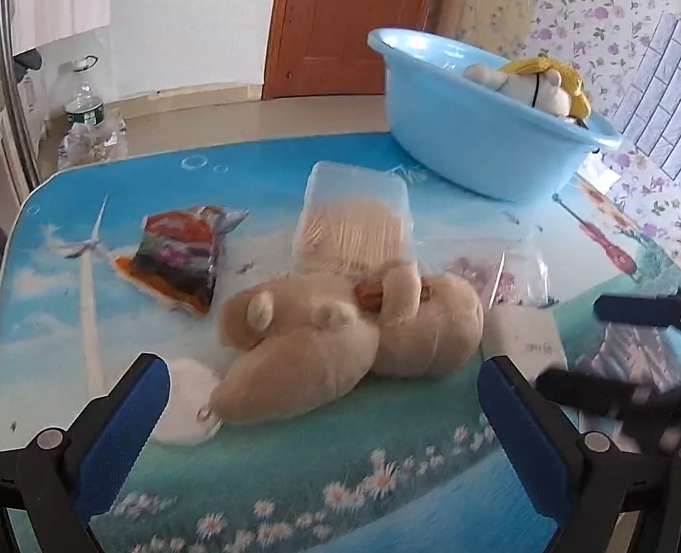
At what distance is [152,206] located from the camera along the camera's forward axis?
0.714 ft

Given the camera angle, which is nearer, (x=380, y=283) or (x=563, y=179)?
(x=380, y=283)

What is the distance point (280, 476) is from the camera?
0.420ft

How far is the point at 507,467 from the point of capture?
0.143 meters

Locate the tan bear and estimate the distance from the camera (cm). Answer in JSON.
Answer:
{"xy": [345, 330], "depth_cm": 12.8}

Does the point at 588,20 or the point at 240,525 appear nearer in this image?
the point at 240,525

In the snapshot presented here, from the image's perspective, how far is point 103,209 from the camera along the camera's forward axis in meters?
0.208

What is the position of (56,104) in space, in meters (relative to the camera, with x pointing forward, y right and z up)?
(1.049, -1.074, 0.633)

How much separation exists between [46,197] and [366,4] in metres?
1.793

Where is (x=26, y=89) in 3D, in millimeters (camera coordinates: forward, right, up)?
(689, -857, 496)

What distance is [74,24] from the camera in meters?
0.564

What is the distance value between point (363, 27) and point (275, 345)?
74.54 inches

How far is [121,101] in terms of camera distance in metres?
1.227

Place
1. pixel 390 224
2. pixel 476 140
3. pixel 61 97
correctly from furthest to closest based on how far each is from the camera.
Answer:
1. pixel 61 97
2. pixel 476 140
3. pixel 390 224

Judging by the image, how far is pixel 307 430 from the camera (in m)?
0.143

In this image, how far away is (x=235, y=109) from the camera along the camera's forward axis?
149.5 cm

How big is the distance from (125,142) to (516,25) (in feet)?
5.754

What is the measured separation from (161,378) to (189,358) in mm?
57
